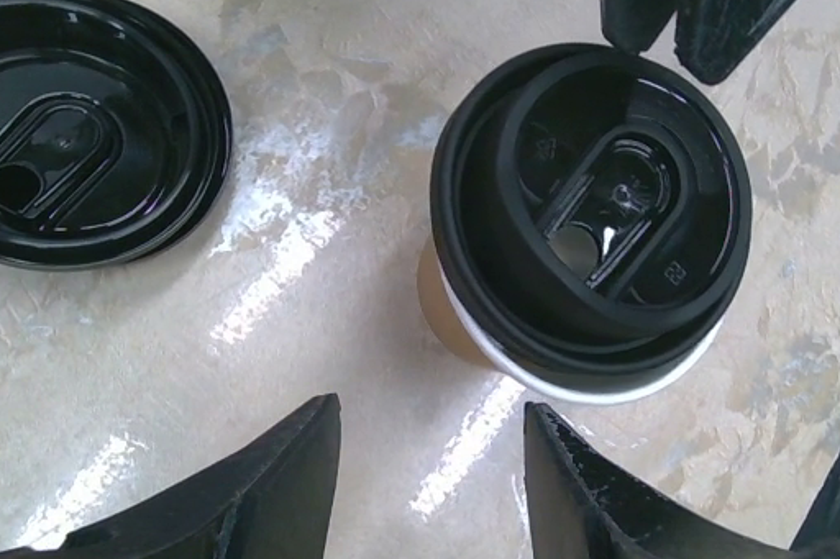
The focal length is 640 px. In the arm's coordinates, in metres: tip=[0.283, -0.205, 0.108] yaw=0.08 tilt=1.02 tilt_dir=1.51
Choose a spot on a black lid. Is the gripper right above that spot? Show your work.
Black lid: at (81, 118)
Going straight down, the gripper lands at: (380, 413)
Gap right in the image ≈ -0.103 m
Gap up in the image ≈ 0.093 m
Image right, in the arm's axes = (cos(yaw), sin(yaw)) = (cos(0.08), sin(0.08)) = (0.997, 0.080)
Image up, in the arm's axes = (-sin(yaw), cos(yaw)) = (-0.080, 0.997)
Move = gap right × image right + gap up × image up = -0.103 × (0.997, 0.080) + 0.093 × (-0.080, 0.997) = (-0.110, 0.084) m
Goal = tip + move = (0.283, -0.205) + (-0.110, 0.084) = (0.173, -0.121) m
Length of the move = √((-0.110)² + 0.084²) = 0.138 m
Lined up (within 0.02 m)? 0.138 ≥ 0.02, so no
